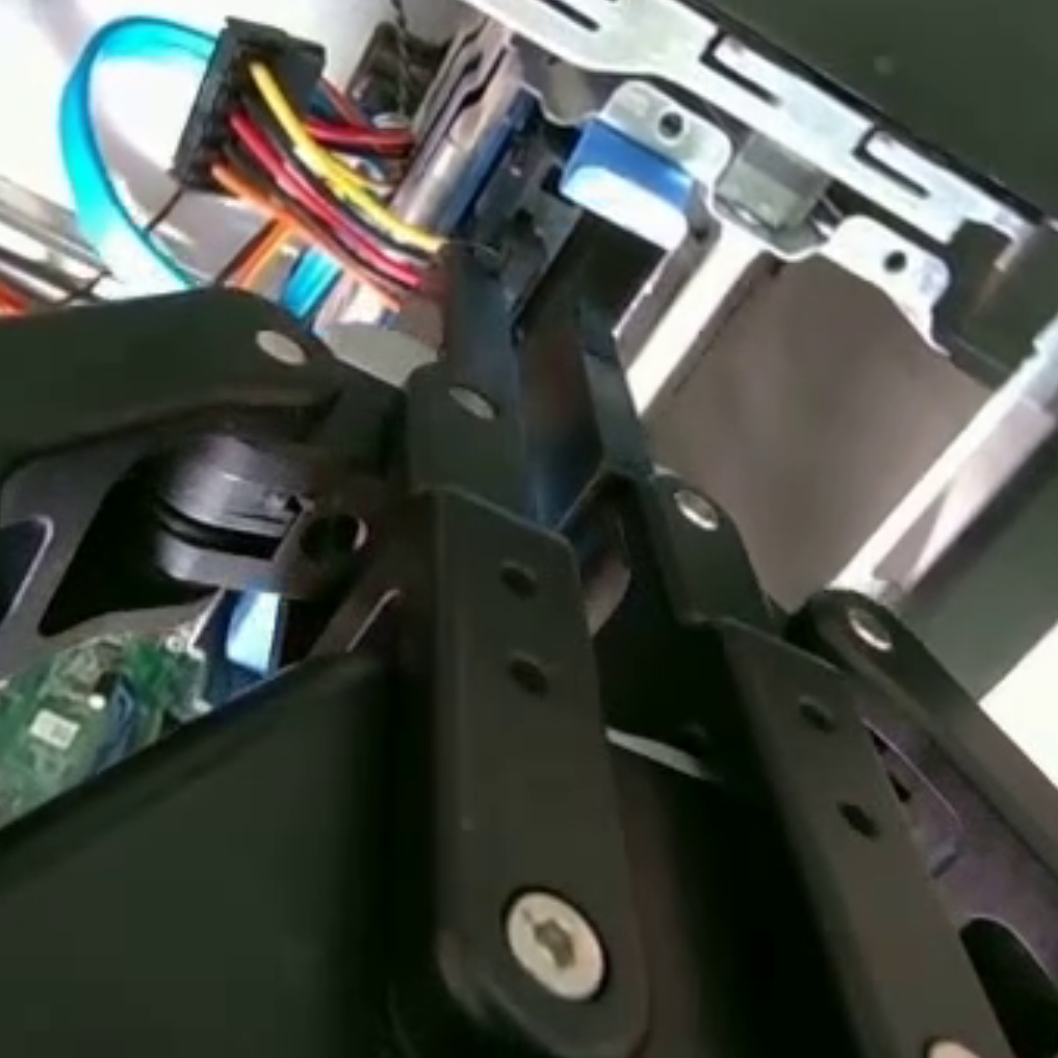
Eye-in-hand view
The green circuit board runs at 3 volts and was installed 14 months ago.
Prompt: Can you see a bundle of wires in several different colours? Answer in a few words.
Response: Yes, several coloured wires

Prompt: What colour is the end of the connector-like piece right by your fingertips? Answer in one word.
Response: Blue

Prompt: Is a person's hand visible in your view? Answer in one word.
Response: No

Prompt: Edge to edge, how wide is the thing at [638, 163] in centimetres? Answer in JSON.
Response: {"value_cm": 1.0}

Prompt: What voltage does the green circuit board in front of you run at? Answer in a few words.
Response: 3 volts

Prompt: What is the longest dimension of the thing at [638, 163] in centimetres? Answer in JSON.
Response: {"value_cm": 1.8}

